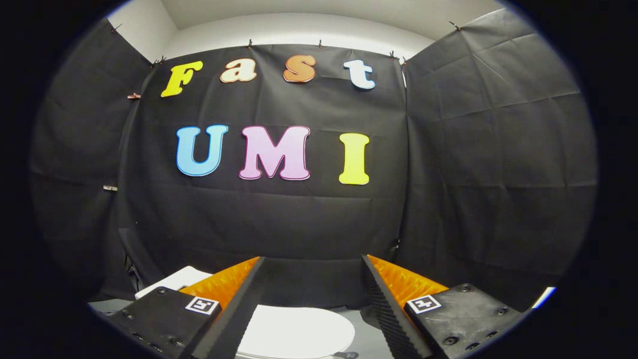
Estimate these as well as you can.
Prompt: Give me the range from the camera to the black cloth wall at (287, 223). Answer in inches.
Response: 38.0in

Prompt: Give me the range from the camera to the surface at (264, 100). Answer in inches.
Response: 37.8in

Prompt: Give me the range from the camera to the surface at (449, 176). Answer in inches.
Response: 33.3in

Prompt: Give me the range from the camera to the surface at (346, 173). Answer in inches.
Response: 40.0in

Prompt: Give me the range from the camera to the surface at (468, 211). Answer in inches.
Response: 28.0in

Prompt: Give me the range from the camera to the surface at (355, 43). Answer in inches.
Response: 42.2in

